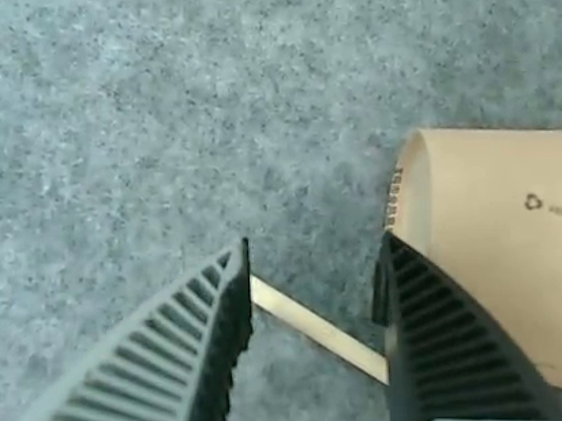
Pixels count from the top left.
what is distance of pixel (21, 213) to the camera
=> ~15.5 centimeters
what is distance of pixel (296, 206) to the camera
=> ~16.2 centimeters
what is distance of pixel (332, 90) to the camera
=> ~16.4 centimeters
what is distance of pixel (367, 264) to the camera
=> ~16.4 centimeters
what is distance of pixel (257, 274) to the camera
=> ~16.1 centimeters
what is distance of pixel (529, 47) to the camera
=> ~17.1 centimeters
